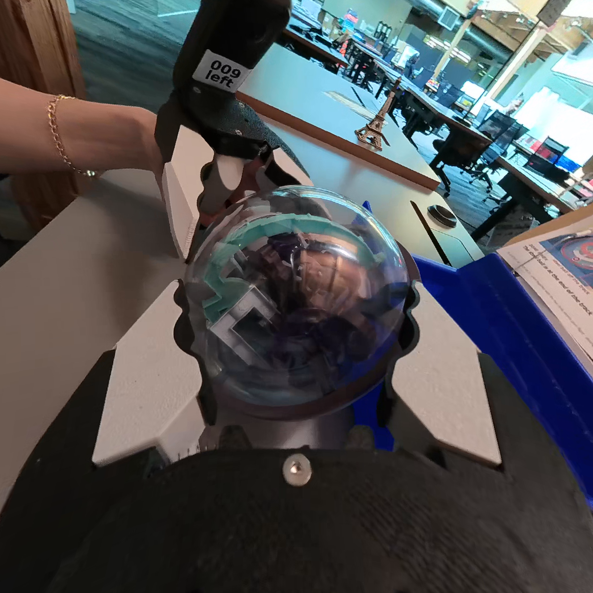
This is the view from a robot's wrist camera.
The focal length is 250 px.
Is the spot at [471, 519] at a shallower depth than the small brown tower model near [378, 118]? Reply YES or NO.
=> YES
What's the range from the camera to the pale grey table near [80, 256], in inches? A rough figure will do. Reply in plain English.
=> The camera sees the pale grey table near [80, 256] at a depth of 9 in.
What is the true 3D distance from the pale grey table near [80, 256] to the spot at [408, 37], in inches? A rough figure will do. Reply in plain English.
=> Between the pale grey table near [80, 256] and the spot at [408, 37], the distance is 275 in.
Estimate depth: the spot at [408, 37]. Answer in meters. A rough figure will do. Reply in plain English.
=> From the lens, the spot at [408, 37] is about 4.70 m away.
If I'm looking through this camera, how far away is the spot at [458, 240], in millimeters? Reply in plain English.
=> The z-distance from the camera to the spot at [458, 240] is 615 mm.
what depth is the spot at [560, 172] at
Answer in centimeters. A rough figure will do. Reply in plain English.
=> The camera is separated from the spot at [560, 172] by 323 cm.
